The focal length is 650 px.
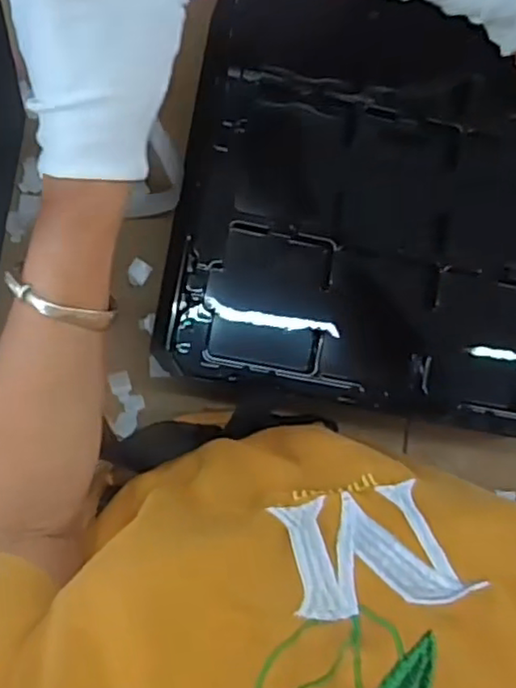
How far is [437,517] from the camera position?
28.3cm

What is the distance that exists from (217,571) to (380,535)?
0.07 meters

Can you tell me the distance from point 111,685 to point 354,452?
0.603 ft

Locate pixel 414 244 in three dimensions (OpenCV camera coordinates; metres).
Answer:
(0.115, -0.080, 0.534)

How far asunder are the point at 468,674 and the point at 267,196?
42.6 cm

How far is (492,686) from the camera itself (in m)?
0.22

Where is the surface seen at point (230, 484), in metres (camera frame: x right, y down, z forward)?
(-0.019, 0.073, 0.345)

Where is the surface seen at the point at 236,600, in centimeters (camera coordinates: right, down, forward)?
(-1.1, 9.7, 25.1)

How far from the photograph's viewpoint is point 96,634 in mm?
228

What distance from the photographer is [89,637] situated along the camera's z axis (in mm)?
227

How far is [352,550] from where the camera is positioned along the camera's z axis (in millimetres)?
275

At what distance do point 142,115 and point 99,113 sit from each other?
19 mm

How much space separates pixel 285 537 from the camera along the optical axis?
290 millimetres

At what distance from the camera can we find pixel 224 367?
0.45 meters

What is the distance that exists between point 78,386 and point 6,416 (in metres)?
0.04

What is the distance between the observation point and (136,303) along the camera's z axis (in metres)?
0.56

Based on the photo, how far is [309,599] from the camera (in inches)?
10.05
